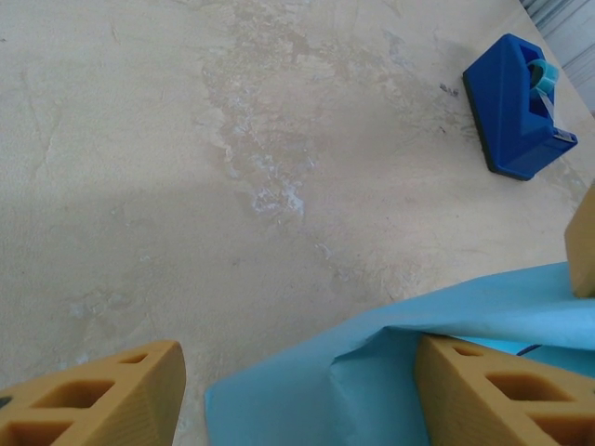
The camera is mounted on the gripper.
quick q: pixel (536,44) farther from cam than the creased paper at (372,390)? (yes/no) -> Yes.
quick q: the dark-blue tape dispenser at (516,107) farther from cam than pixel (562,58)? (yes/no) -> No.
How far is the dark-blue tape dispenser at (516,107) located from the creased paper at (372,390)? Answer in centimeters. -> 39.8 centimeters.
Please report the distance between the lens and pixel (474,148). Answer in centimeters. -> 40.8 centimeters.
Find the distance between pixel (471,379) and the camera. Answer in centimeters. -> 6.8 centimeters.
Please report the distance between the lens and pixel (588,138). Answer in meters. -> 0.531 meters.
